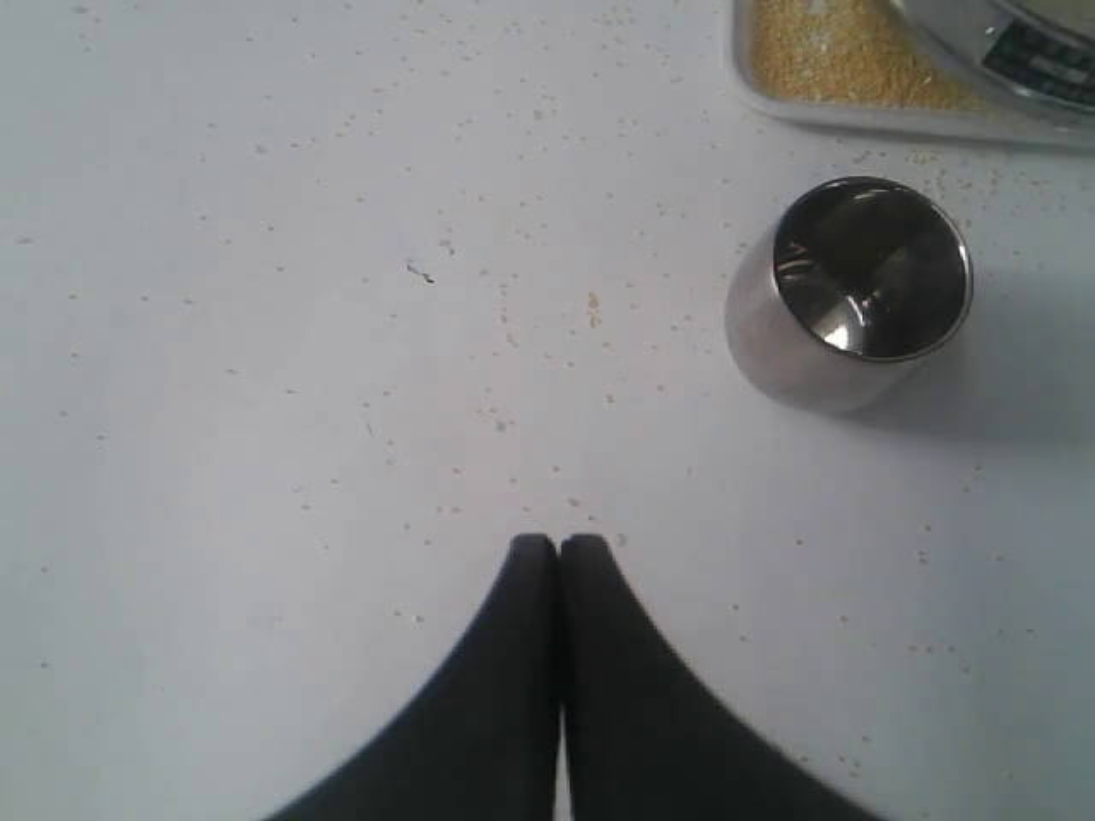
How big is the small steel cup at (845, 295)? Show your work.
True size ≈ 8.7 cm
Edges: (756, 386), (936, 205)
Apparent size = √((936 - 756)² + (386 - 205)²) = 255 px
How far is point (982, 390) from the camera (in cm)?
34.2
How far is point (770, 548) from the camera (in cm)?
31.9
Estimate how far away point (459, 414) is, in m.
0.33
